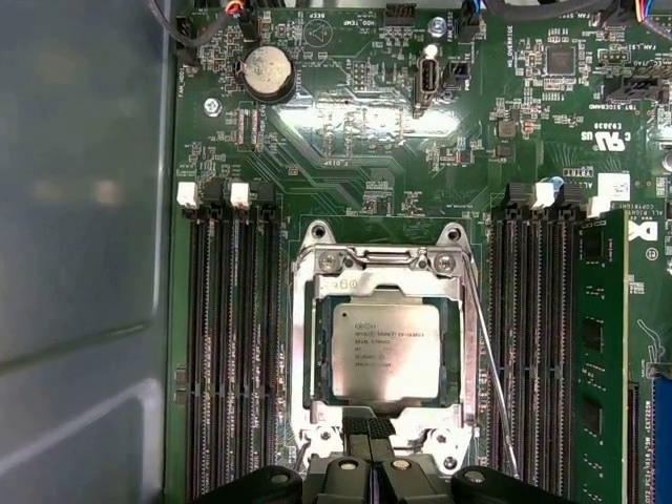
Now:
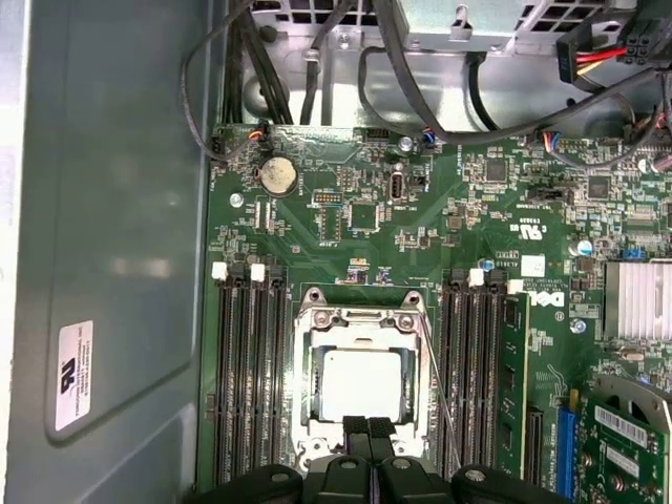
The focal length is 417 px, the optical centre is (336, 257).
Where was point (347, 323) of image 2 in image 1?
[363, 266]
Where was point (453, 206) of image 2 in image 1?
[502, 109]
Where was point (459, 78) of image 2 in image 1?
out of view
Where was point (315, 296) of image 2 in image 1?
[320, 233]
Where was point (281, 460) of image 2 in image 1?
[278, 456]
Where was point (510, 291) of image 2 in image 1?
[592, 214]
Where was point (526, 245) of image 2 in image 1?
[604, 158]
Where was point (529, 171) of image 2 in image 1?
[606, 60]
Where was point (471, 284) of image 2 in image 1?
[537, 204]
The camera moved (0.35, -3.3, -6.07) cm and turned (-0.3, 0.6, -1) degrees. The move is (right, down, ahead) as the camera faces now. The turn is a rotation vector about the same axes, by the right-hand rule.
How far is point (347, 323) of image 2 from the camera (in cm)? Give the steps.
Same point in image 1: (363, 266)
Lens distortion: small
Without the rotation = (363, 266) rotated by (0.3, -0.6, 1) degrees = (358, 264)
Parallax in y = 264 - 323 = -59 px
Pixels from centre = 264 - 257 = 7 px
Depth = (focal length · move down - pixels from centre · move ahead) / parallax = (417 · (-3.3) - 7 · (-6.07)) / (-59) = (-1376.1 - (-42.49)) / (-59) = -1333.61 / (-59) = 22.6 cm
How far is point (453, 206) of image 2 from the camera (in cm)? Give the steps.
Same point in image 1: (502, 109)
Lens distortion: small
Without the rotation = (502, 109) rotated by (0.3, -0.6, 1) degrees = (500, 110)
Parallax in y = 110 - 206 = -96 px
Pixels from centre = 110 - 257 = -147 px
Depth = (focal length · move down - pixels from centre · move ahead) / parallax = (417 · (-3.3) - (-147) · (-6.07)) / (-96) = (-1376.1 - 892.29) / (-96) = -2268.39 / (-96) = 23.6 cm
